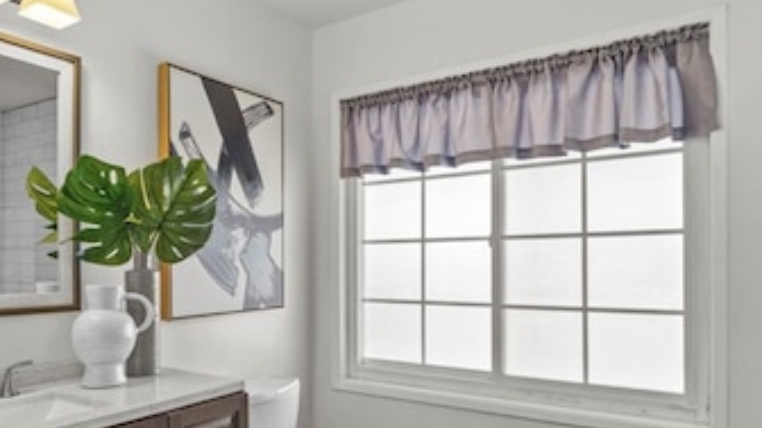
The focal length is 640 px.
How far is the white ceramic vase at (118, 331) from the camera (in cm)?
187.7
